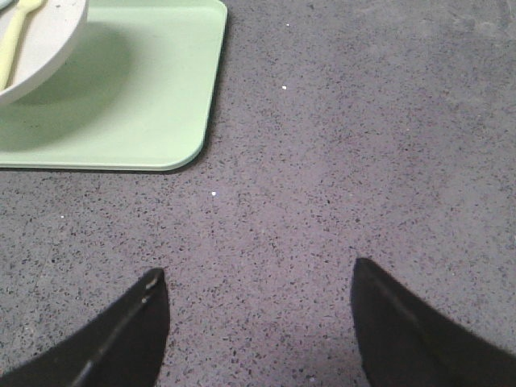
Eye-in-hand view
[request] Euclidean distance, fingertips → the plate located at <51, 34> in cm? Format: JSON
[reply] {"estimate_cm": 34}
